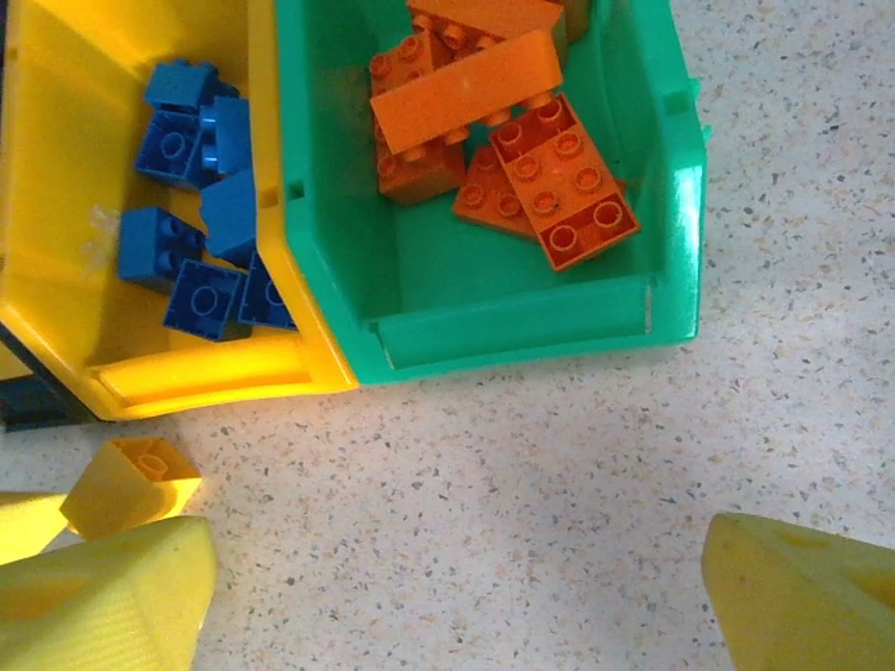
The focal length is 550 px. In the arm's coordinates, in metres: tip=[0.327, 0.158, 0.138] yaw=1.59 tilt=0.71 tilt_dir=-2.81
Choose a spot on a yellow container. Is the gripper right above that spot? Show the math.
Yellow container: pixel (79, 63)
Going straight down, the gripper lands at: (542, 494)
Offset right in the image: about -0.182 m
Offset up in the image: about 0.183 m
Image right, in the arm's axes = (cos(yaw), sin(yaw)) = (cos(1.59), sin(1.59)) = (-0.019, 1.000)
Image up, in the arm's axes = (-sin(yaw), cos(yaw)) = (-1.000, -0.019)
Move = offset right * image right + offset up * image up = -0.182 * (-0.019, 1.000) + 0.183 * (-1.000, -0.019) = (-0.180, -0.185) m
New position = tip + move = (0.327, 0.158) + (-0.180, -0.185) = (0.147, -0.027) m
Distance to move = sqrt((-0.180)^2 + (-0.185)^2) = 0.258 m
Lined up (within 0.02 m)? 0.258 >= 0.02, so no
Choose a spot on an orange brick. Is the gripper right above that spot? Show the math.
Orange brick: pixel (576, 208)
Going straight down, the gripper lands at: (542, 494)
Offset right in the image: about 0.021 m
Offset up in the image: about 0.098 m
Image right, in the arm's axes = (cos(yaw), sin(yaw)) = (cos(1.59), sin(1.59)) = (-0.019, 1.000)
Image up, in the arm's axes = (-sin(yaw), cos(yaw)) = (-1.000, -0.019)
Move = offset right * image right + offset up * image up = 0.021 * (-0.019, 1.000) + 0.098 * (-1.000, -0.019) = (-0.098, 0.019) m
New position = tip + move = (0.327, 0.158) + (-0.098, 0.019) = (0.229, 0.177) m
Distance to move = sqrt((-0.098)^2 + 0.019^2) = 0.100 m
Lined up (within 0.02 m)? 0.100 >= 0.02, so no
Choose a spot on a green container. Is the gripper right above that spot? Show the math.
Green container: pixel (424, 292)
Going straight down, the gripper lands at: (542, 494)
Offset right in the image: about -0.044 m
Offset up in the image: about 0.083 m
Image right, in the arm's axes = (cos(yaw), sin(yaw)) = (cos(1.59), sin(1.59)) = (-0.019, 1.000)
Image up, in the arm's axes = (-sin(yaw), cos(yaw)) = (-1.000, -0.019)
Move = offset right * image right + offset up * image up = -0.044 * (-0.019, 1.000) + 0.083 * (-1.000, -0.019) = (-0.082, -0.046) m
New position = tip + move = (0.327, 0.158) + (-0.082, -0.046) = (0.245, 0.112) m
Distance to move = sqrt((-0.082)^2 + (-0.046)^2) = 0.094 m
Lined up (within 0.02 m)? 0.094 >= 0.02, so no
